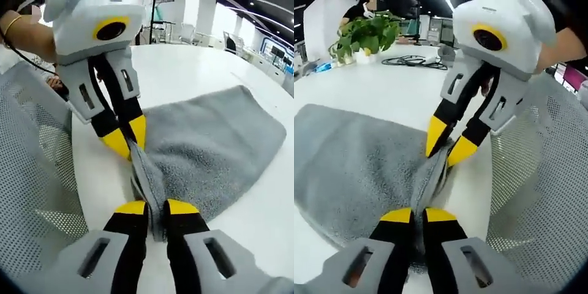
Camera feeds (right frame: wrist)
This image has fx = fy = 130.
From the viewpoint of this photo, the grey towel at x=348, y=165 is 12.5 centimeters away.
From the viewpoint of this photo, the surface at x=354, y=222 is 8.8 centimeters away.
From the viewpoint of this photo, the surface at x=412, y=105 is 25.6 centimeters away.
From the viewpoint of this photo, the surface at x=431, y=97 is 29.1 centimeters away.
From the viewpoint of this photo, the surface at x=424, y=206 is 11.6 centimeters away.
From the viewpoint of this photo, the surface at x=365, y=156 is 13.8 centimeters away.
